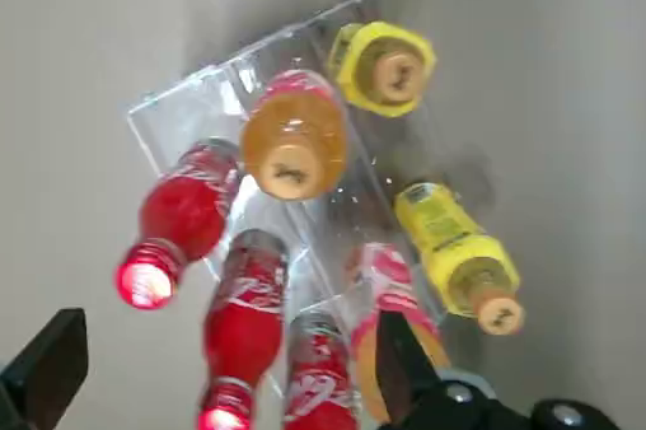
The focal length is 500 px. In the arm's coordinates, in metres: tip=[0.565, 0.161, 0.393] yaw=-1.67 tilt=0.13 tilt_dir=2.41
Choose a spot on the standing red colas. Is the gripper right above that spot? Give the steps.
Standing red colas: pixel (244, 318)
Where the gripper would land: (287, 122)
Offset right in the image ≈ -0.013 m
Offset up in the image ≈ -0.075 m
Image right, in the arm's axes = (cos(yaw), sin(yaw)) = (cos(-1.67), sin(-1.67)) = (-0.099, -0.995)
Image up, in the arm's axes = (-sin(yaw), cos(yaw)) = (0.995, -0.099)
Move = offset right * image right + offset up * image up = -0.013 * (-0.099, -0.995) + (-0.075) * (0.995, -0.099) = (-0.073, 0.020) m
Target = tip + move = (0.565, 0.161) + (-0.073, 0.020) = (0.492, 0.181) m
Length of the move = sqrt((-0.073)^2 + 0.020^2) = 0.076 m
Lined up (within 0.02 m)? 0.076 >= 0.02, so no
